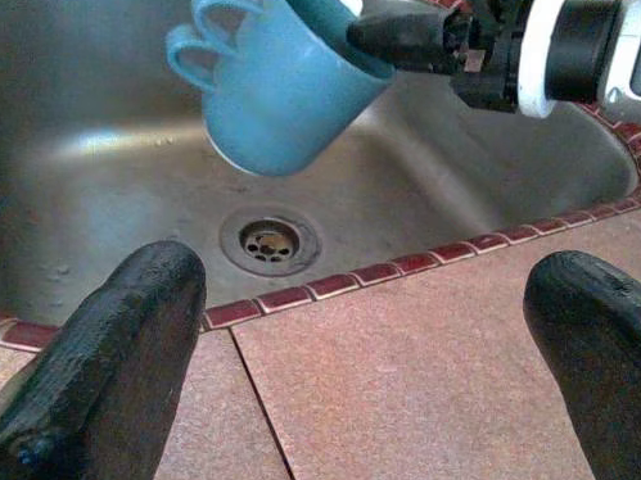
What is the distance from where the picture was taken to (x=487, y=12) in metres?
0.224

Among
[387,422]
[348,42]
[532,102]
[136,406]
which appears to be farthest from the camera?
[348,42]

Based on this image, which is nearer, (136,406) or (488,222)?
(136,406)

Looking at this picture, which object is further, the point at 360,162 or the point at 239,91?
the point at 360,162

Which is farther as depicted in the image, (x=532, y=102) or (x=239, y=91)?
(x=239, y=91)

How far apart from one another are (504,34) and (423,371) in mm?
153

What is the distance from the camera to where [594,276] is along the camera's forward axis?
86 mm

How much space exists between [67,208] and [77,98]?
0.283 feet

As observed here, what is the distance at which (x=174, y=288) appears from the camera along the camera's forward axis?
0.282 feet

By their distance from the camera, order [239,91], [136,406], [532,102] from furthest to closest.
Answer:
[239,91] → [532,102] → [136,406]

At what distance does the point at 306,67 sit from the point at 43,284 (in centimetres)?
23.0

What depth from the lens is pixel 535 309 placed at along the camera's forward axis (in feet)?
0.324

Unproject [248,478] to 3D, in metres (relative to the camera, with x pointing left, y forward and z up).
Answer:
(0.019, 0.139, -0.063)

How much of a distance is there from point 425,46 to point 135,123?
291 mm

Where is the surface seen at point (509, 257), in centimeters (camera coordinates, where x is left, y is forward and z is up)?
(-7.9, 21.7, -0.7)

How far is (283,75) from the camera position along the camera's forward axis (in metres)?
0.247

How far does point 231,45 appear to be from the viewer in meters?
0.256

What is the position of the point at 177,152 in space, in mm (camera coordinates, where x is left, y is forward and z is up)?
(129, 471, 80)

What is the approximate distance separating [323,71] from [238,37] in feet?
0.162

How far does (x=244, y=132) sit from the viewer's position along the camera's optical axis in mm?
274

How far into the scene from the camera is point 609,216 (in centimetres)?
24.8

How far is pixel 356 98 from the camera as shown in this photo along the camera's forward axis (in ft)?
0.840

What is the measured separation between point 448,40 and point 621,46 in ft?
0.244
